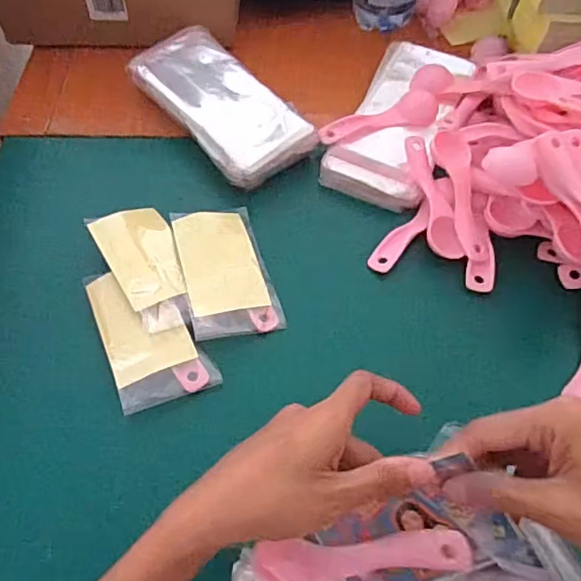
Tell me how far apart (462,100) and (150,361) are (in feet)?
1.205

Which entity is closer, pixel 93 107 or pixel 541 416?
pixel 541 416

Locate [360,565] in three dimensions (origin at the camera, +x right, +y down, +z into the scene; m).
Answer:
(0.035, 0.146, 0.298)

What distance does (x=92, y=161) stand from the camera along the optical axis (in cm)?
48.1

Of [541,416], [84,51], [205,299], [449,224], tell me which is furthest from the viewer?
[84,51]

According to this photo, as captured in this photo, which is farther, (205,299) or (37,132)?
(37,132)

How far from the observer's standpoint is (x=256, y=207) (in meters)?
0.464

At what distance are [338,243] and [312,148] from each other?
0.294ft

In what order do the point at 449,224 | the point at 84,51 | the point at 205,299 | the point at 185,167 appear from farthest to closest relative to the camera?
the point at 84,51 → the point at 185,167 → the point at 449,224 → the point at 205,299

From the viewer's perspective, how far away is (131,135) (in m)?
0.508

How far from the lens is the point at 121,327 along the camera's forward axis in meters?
0.380

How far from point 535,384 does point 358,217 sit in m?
0.183

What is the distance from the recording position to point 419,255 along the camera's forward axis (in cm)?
44.3

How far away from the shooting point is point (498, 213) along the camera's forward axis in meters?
0.453

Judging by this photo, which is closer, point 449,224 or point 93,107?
point 449,224

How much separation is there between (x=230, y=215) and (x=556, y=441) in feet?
0.931

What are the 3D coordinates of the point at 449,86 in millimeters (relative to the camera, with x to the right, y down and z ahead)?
(145, -191, 518)

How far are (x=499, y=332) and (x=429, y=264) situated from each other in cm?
7.1

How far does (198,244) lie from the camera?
0.426 metres

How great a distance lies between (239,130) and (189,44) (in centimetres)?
12.3

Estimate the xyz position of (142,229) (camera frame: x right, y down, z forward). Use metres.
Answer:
(-0.121, -0.050, 0.422)

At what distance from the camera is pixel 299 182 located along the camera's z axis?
48.1cm

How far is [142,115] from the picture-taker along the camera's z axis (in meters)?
0.517
